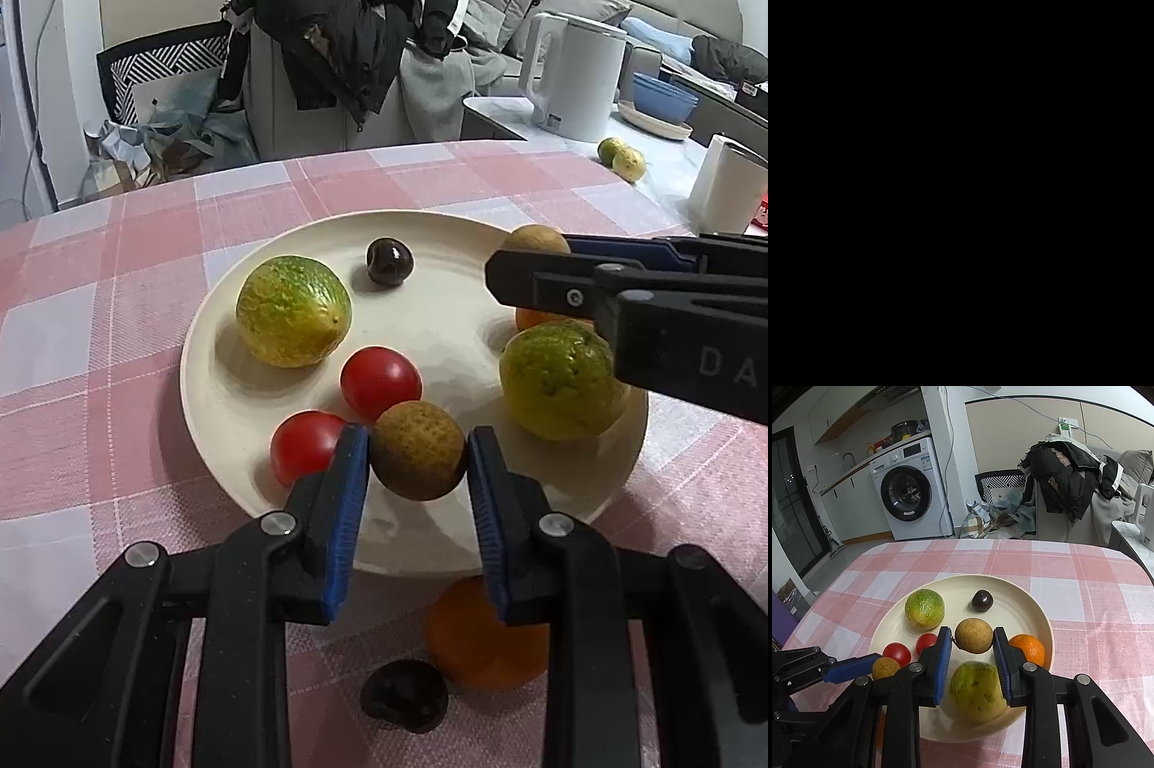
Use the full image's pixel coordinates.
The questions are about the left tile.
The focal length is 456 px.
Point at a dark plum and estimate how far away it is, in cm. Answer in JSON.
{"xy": [390, 262], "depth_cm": 23.7}
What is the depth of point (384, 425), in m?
0.130
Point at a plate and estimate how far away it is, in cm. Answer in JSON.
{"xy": [430, 242], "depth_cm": 26.5}
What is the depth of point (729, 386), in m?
0.069
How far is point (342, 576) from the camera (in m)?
0.078
